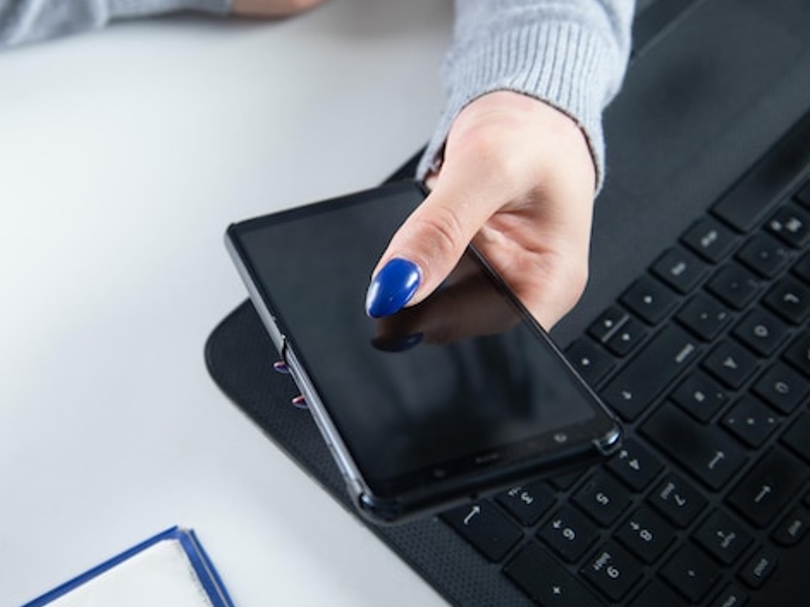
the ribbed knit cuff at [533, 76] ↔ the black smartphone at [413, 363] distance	14.7 centimeters
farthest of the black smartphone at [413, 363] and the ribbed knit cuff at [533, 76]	the ribbed knit cuff
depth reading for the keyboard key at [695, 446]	54.5 centimeters
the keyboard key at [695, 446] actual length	3.4 centimeters
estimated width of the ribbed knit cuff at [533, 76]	6.9 centimeters
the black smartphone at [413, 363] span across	8.0 centimeters
